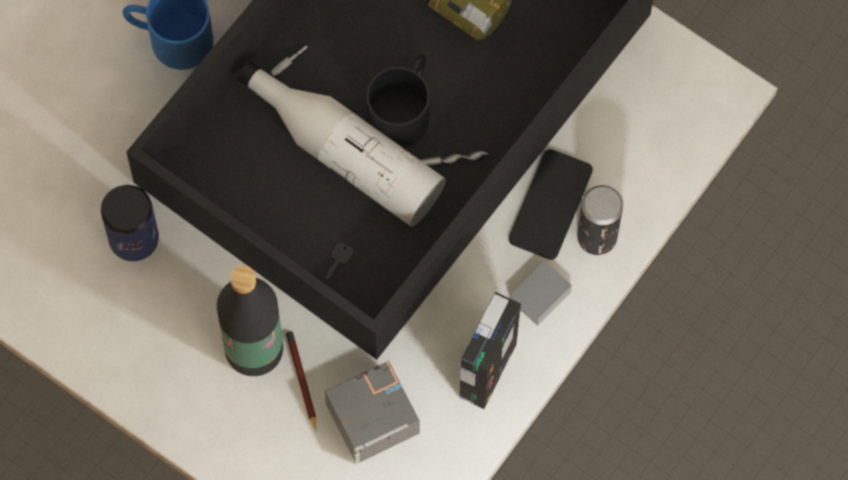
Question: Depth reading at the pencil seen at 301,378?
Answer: Looks like 429 cm.

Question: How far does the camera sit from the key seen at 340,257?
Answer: Maybe 435 cm.

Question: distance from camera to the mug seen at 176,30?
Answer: Depth: 445 cm.

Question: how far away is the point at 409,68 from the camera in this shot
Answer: Maybe 443 cm.

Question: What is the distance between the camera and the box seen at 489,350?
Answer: Maybe 413 cm.

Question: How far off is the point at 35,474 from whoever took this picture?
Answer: Looks like 493 cm.

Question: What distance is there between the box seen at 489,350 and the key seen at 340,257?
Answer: I get 31 cm.

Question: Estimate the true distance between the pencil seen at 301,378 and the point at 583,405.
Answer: I get 78 cm.

